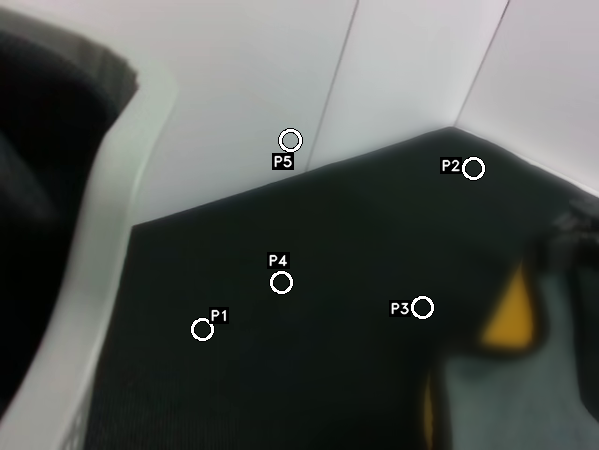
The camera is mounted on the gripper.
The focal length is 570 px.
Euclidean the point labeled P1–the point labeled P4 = 8.6 cm
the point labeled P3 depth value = 45.8 cm
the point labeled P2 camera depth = 76.4 cm
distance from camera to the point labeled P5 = 55.3 cm
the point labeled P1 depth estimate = 36.7 cm
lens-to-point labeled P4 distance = 43.3 cm
